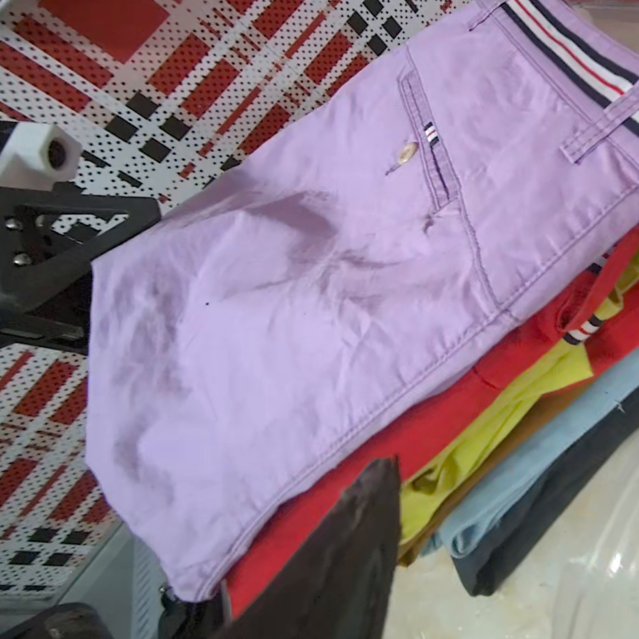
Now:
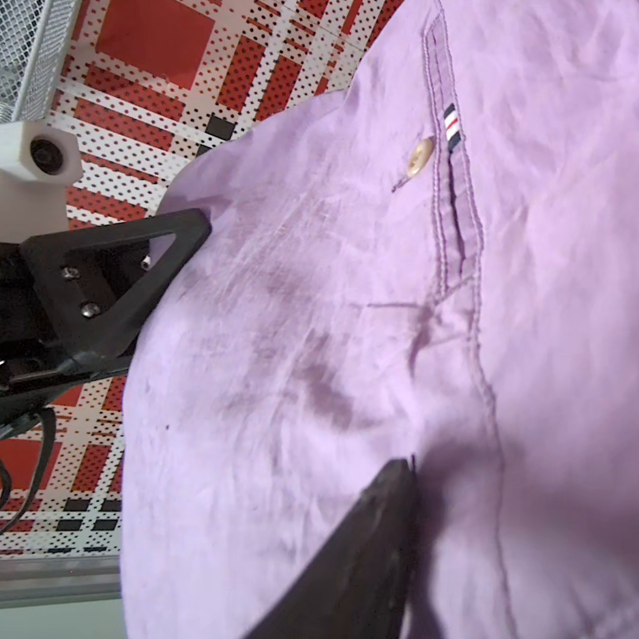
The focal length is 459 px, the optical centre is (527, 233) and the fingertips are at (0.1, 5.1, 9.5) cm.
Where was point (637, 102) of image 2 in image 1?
[542, 118]
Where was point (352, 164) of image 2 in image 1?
[340, 164]
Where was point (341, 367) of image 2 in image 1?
[367, 254]
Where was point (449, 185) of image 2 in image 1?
[433, 163]
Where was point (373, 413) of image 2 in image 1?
[399, 260]
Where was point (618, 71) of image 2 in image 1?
[532, 106]
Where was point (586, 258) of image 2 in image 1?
[522, 172]
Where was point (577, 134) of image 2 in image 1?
[512, 133]
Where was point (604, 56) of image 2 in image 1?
[525, 99]
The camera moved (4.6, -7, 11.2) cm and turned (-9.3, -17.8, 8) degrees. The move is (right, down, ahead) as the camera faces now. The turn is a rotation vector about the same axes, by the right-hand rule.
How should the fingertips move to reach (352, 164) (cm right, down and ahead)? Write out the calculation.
Match in image 1: (340, 164)
Lens distortion: small
Corrected for the turn = (340, 164) rotated by (9.3, 17.8, -8) degrees = (476, 110)
Disparity in x = 476 - 352 = 124 px
Pixels from centre = 476 - 527 = -51 px
Depth = (focal length * move right - pixels from centre * move ahead) / disparity = (459 * 4.6 - (-51) * 11.2) / 124 = (2111.4 - (-571.2)) / 124 = 2682.6 / 124 = 21.6 cm
Right of the camera ~ -8.2 cm
Down from the camera ~ -3.1 cm
From the fingertips = (right, down, depth) - fingertips = (-8.2, -3.1, 21.6) - (0.1, 5.1, 9.5) = (-8.3, -8.2, 12.1) cm
Between the fingers? no
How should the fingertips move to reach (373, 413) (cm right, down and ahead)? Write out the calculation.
Match in image 1: (399, 260)
Lens distortion: small
Corrected for the turn = (399, 260) rotated by (9.3, 17.8, -8) degrees = (544, 192)
Disparity in y = 192 - 413 = -221 px
Pixels from centre = 192 - 233 = -41 px
Depth = (focal length * move down - pixels from centre * move ahead) / disparity = (459 * (-7) - (-41) * 11.2) / (-221) = (-3213 - (-459.2)) / (-221) = -2753.8 / (-221) = 12.5 cm
Right of the camera ~ -4.2 cm
Down from the camera ~ 4.5 cm
From the fingertips = (right, down, depth) - fingertips = (-4.2, 4.5, 12.5) - (0.1, 5.1, 9.5) = (-4.3, -0.6, 3.0) cm
Between the fingers? no
